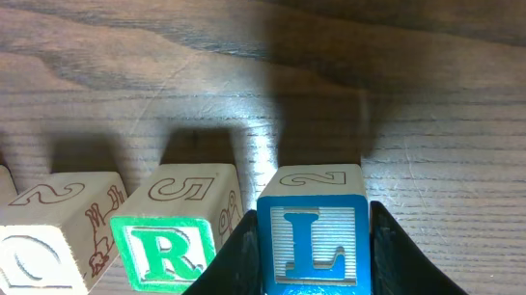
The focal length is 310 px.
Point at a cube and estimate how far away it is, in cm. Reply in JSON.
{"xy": [312, 201], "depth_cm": 8.0}
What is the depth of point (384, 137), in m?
0.108
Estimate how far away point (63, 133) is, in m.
0.114
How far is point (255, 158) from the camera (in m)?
0.113
